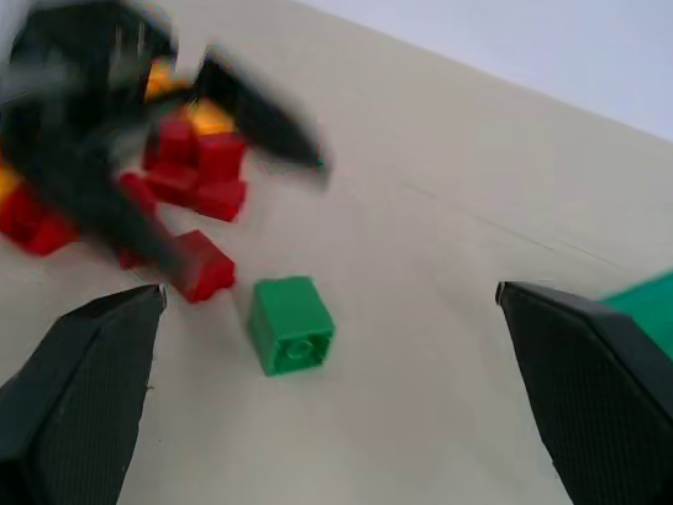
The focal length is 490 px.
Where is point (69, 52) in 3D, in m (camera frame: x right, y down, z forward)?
(-0.087, -0.065, 0.154)

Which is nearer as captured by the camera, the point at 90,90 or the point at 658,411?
the point at 658,411

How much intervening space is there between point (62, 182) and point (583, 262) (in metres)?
0.369

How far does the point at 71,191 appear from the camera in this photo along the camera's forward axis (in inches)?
5.91

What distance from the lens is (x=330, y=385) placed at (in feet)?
0.799

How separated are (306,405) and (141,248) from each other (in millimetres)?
117

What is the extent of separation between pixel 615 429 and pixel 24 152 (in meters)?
0.170

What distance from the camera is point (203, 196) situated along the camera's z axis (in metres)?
0.318

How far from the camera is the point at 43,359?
64 mm

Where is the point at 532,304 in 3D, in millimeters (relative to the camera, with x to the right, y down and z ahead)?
(36, 9, 91)

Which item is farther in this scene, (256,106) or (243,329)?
(243,329)

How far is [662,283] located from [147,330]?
27.5cm

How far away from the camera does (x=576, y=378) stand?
77mm

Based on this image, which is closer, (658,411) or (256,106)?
(658,411)

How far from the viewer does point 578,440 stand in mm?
76

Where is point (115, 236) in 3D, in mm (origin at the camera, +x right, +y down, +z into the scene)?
(-72, -5, 156)

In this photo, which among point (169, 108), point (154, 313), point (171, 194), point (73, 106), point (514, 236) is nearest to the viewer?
point (154, 313)

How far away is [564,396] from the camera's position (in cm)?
8.0

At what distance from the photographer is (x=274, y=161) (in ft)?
0.682

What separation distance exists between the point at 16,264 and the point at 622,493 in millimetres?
281

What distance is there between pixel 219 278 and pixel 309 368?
0.073 metres

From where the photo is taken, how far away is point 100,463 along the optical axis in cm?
6.9

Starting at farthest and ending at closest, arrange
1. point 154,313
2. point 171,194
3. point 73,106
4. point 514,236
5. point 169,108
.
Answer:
point 514,236 → point 171,194 → point 169,108 → point 73,106 → point 154,313
